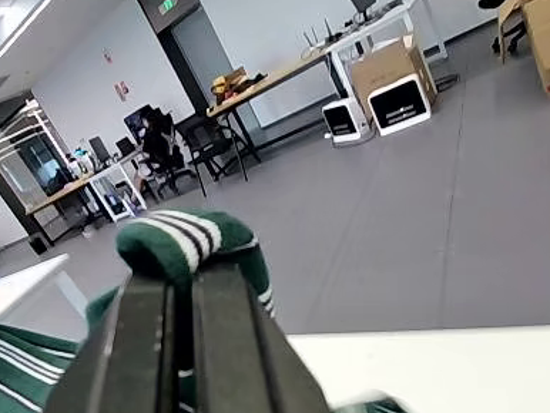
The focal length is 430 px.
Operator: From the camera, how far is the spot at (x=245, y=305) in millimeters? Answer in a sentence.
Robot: In this image, the depth of the spot at (x=245, y=305) is roughly 73 millimeters.
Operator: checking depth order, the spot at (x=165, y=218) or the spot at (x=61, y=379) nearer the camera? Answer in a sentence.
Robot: Looking at the spot at (x=165, y=218) and the spot at (x=61, y=379), the camera sits closer to the spot at (x=61, y=379).
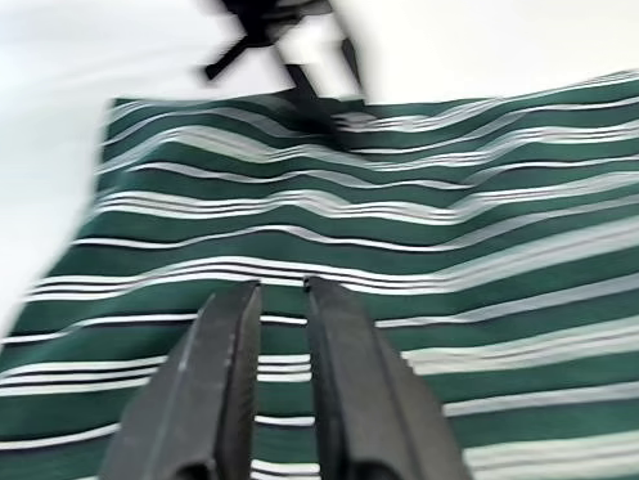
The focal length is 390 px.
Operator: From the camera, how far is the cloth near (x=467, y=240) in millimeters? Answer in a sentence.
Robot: In this image, the depth of the cloth near (x=467, y=240) is roughly 209 millimeters.
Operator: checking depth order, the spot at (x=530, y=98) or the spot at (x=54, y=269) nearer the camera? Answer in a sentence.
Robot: Looking at the spot at (x=530, y=98) and the spot at (x=54, y=269), the camera sits closer to the spot at (x=54, y=269).
